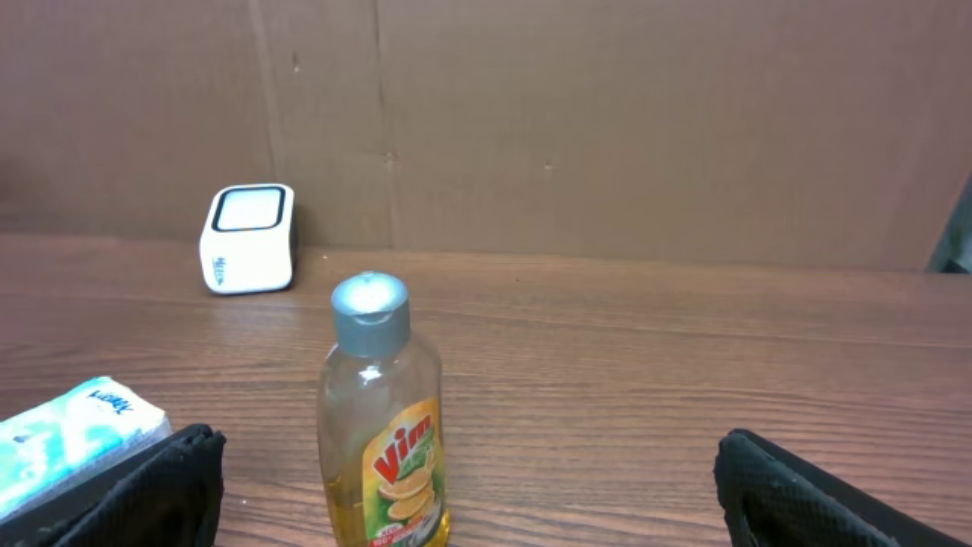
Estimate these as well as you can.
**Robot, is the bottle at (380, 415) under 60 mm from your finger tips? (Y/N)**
N

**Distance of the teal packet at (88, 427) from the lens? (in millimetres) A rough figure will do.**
199

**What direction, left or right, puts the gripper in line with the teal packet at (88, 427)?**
left

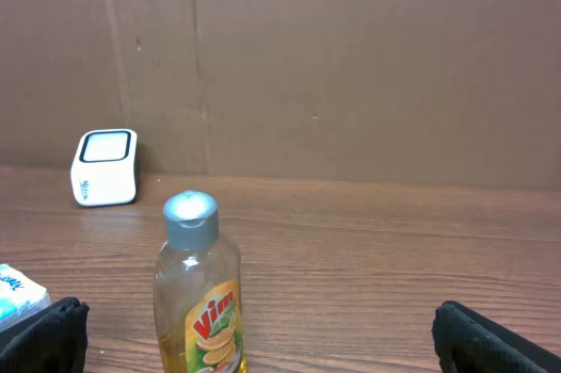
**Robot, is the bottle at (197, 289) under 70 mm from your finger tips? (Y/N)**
N

